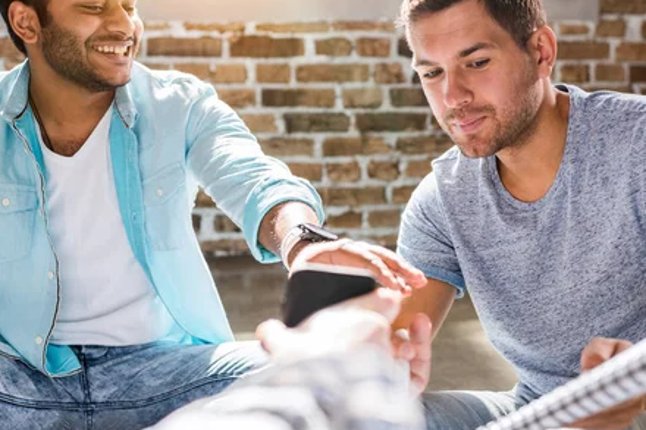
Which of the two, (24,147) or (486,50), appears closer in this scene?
(486,50)

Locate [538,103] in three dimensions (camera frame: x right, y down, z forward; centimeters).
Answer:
(36, -19, 163)

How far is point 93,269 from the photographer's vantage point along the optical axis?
200cm

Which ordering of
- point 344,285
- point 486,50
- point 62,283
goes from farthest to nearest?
point 62,283 > point 486,50 > point 344,285

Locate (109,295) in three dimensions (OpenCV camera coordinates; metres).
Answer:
(-0.43, 0.16, 2.00)

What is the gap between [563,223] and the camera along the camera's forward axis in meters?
1.54

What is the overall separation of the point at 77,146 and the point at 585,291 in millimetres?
1128

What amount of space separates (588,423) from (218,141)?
3.47 ft

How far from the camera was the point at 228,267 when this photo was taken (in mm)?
3966

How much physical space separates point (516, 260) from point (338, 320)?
25.0 inches

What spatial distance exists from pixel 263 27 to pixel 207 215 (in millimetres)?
814

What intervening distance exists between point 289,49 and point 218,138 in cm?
207

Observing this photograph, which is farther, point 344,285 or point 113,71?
point 113,71

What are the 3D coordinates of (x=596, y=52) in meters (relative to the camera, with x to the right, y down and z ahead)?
(1.18, -0.70, 4.16)

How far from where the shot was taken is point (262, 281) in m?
3.75

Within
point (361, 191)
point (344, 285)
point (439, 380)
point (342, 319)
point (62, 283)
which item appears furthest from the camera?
point (361, 191)

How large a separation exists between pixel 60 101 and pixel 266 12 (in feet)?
6.41

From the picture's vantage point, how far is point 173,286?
2019 mm

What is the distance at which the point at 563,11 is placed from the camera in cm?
409

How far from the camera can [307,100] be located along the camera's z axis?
4.07 metres

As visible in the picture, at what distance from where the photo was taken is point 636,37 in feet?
13.7

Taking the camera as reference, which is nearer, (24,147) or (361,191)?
(24,147)

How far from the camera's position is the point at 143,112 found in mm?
2084
